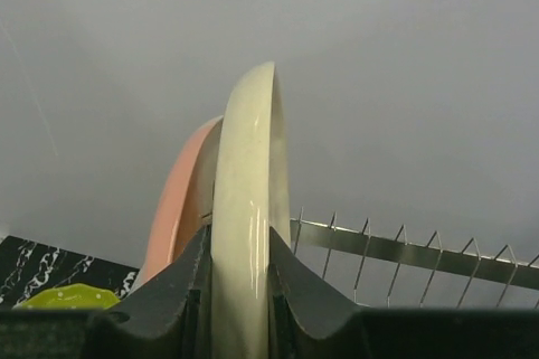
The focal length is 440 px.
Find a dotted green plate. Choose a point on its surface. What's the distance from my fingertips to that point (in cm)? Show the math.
Where the fingertips would meet: pixel (236, 235), depth: about 14.9 cm
Dotted green plate: pixel (78, 295), depth: about 65.6 cm
Ahead = object depth - fingertip depth = 65.6 - 14.9 = 50.7 cm
Right of the fingertips: about -24.3 cm
Down from the fingertips: about 15.8 cm
Straight-line distance = sqrt(ahead^2 + right^2 + down^2) = sqrt(50.7^2 + (-24.3)^2 + 15.8^2) = 58.4 cm
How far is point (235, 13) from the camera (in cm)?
47.3
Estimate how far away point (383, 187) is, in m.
0.56
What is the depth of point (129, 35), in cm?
51.9
